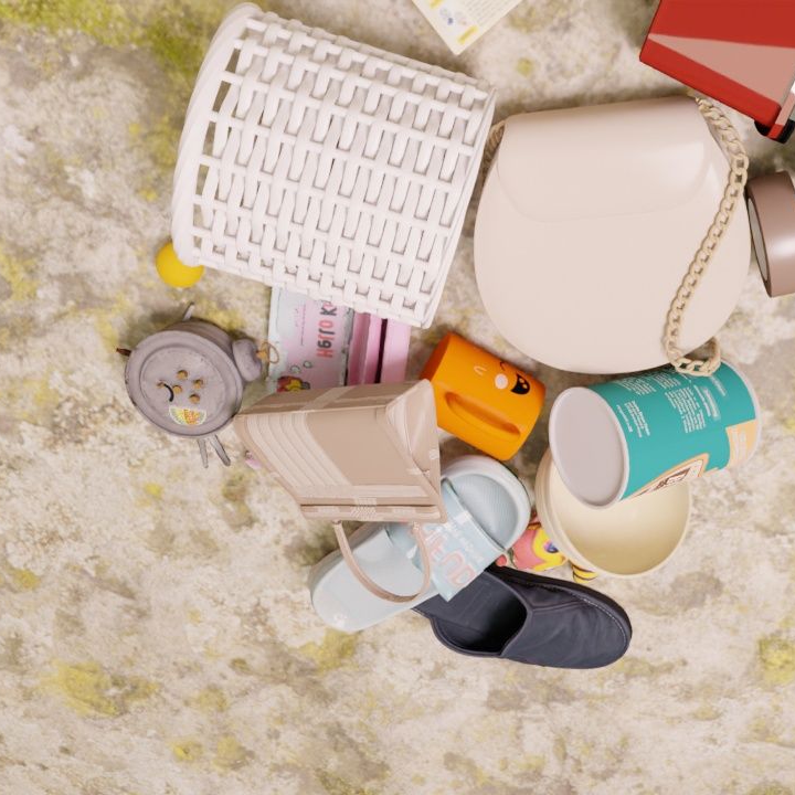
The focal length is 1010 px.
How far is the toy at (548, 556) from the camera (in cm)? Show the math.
Opposite edges: (532, 516), (595, 578)
Real size ~ 8.7 cm
Size in pixels = sqrt((595 - 532)**2 + (578 - 516)**2) = 88 px
Depth = focal length * real size / size in pixels = 1010 * 8.7 / 88 = 99.9 cm
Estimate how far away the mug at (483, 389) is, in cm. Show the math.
Opposite edges: (423, 368), (533, 428)
Real size ~ 10.7 cm
Size in pixels = sqrt((533 - 423)**2 + (428 - 368)**2) = 125 px
Depth = focal length * real size / size in pixels = 1010 * 10.7 / 125 = 86.5 cm
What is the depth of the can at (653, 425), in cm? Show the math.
Opposite edges: (551, 455), (759, 410)
Real size ~ 17.6 cm
Size in pixels = sqrt((759 - 551)**2 + (455 - 410)**2) = 213 px
Depth = focal length * real size / size in pixels = 1010 * 17.6 / 213 = 83.5 cm
